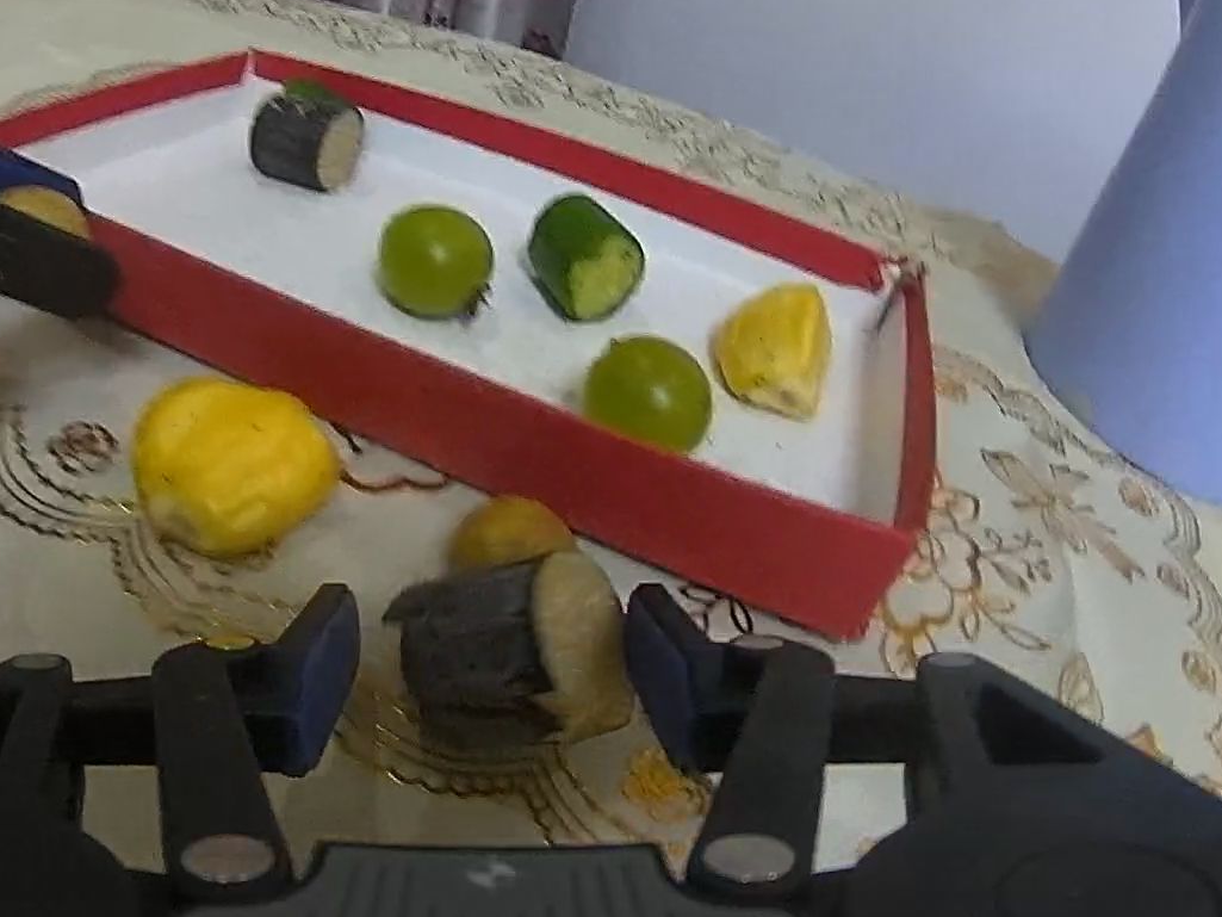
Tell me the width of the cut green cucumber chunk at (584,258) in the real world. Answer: 4.2 centimeters
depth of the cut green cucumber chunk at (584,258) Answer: 28.3 centimeters
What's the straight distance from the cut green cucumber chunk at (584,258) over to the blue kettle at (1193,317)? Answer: 26.8 centimeters
